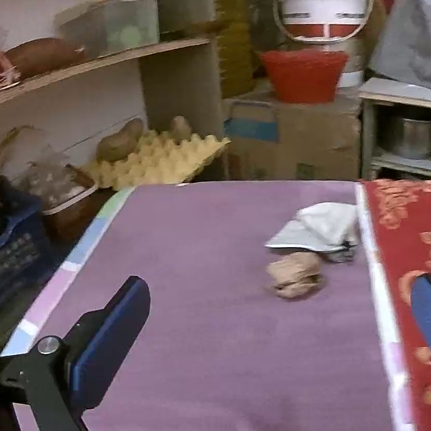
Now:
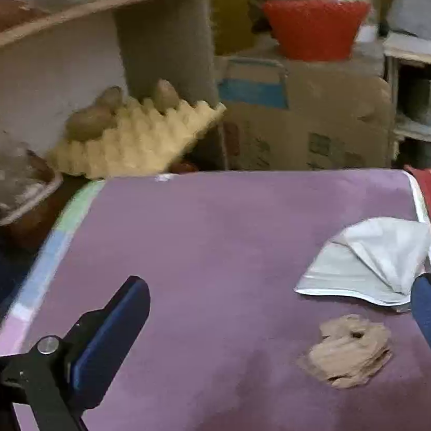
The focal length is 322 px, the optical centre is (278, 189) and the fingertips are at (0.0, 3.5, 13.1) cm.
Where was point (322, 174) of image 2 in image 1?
[293, 183]
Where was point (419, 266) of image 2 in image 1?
[349, 231]
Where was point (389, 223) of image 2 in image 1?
[330, 205]
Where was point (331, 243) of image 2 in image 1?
[290, 221]
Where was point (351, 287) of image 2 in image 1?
[299, 242]
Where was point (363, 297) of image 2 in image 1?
[306, 247]
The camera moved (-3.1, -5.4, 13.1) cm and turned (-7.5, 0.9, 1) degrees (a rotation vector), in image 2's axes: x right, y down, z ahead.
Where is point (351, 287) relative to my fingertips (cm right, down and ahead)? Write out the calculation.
Match in image 1: (299, 242)
Lens distortion: small
Corrected for the turn = (299, 242) rotated by (7.5, -0.9, -1) degrees = (294, 199)
Shift in y = 199 - 287 = -88 px
Pixels from centre = 199 - 189 = 10 px
Depth = (focal length * move down - pixels from centre * move ahead) / shift = (322 * (-5.4) - 10 * 13.1) / (-88) = (-1738.8 - 131) / (-88) = -1869.8 / (-88) = 21.2 cm
Right of the camera: about 5.1 cm
Down from the camera: about 6.8 cm
Offset = (right, down, depth) - fingertips = (5.1, 6.8, 21.2) - (0.0, 3.5, 13.1) = (5.1, 3.3, 8.1) cm
Would the fingertips close on that exact spot? no
